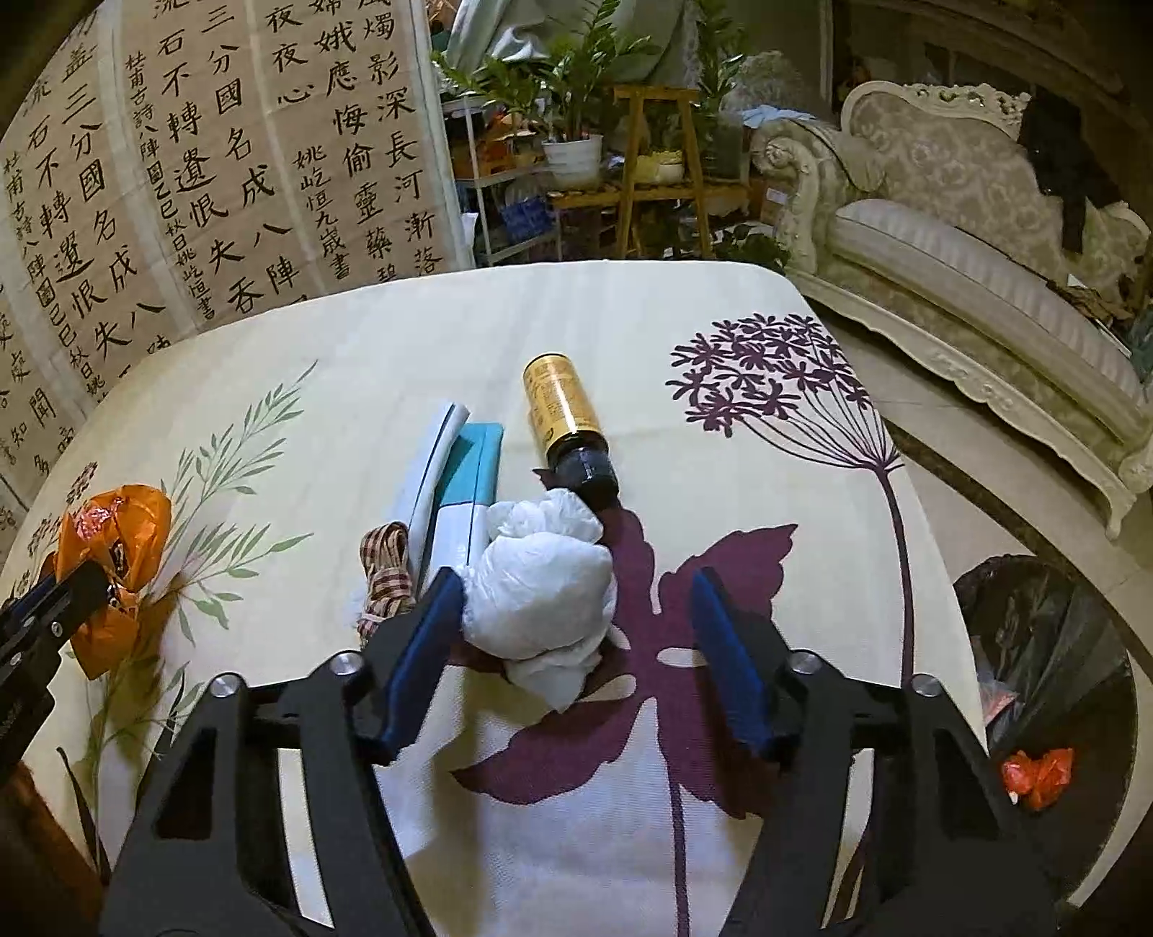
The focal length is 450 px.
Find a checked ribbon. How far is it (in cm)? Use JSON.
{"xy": [388, 569], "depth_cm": 12.7}
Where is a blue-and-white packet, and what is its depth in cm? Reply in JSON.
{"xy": [462, 476], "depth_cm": 16.3}
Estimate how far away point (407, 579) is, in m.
0.128
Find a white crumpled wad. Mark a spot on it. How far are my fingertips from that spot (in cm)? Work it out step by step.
Where the fingertips would meet: at (581, 588), depth ≈ 12.9 cm
White crumpled wad: at (541, 584), depth ≈ 10.3 cm
Forward = object depth - fingertip depth = 10.3 - 12.9 = -2.6 cm
Right of the fingertips ≈ -1.0 cm
Down from the fingertips ≈ -0.8 cm
Distance = √(forward² + right² + down²) = √((-2.6)² + (-1.0)² + (-0.8)²) = 2.9 cm
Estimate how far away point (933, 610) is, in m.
0.111
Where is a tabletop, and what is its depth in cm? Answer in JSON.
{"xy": [756, 303], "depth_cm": 24.7}
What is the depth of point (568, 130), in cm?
89.6
